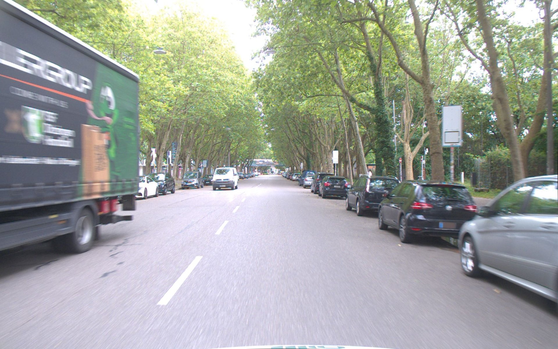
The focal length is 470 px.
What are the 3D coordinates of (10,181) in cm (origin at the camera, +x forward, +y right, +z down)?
(648, -377, 12)

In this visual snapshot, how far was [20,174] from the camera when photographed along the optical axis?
6.73 meters

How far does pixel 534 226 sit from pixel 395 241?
546cm

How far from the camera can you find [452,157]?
48.3 meters

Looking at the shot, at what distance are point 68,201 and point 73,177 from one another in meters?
0.44

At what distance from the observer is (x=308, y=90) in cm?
3776

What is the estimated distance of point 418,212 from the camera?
1073 cm

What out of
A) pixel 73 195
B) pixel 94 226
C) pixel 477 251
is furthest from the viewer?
pixel 94 226

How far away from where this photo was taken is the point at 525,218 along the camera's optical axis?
6017 mm

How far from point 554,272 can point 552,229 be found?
475mm

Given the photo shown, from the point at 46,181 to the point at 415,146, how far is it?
47298 millimetres

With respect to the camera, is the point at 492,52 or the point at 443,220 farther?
the point at 492,52

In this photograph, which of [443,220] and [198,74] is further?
[198,74]

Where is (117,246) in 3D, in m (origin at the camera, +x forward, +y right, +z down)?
(9.60, -3.39, 1.46)

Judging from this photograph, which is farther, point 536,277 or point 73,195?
point 73,195

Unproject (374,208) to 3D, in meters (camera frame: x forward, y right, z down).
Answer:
(17.44, 3.37, 1.28)

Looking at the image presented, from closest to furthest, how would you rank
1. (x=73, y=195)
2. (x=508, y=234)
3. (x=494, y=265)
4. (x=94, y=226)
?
(x=508, y=234), (x=494, y=265), (x=73, y=195), (x=94, y=226)

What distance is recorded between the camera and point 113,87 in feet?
33.4

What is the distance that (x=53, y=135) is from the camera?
7.73 m

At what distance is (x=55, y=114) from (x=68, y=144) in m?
0.63

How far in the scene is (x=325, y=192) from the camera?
2978 centimetres

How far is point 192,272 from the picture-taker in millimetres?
7090

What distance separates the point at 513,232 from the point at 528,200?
47 centimetres
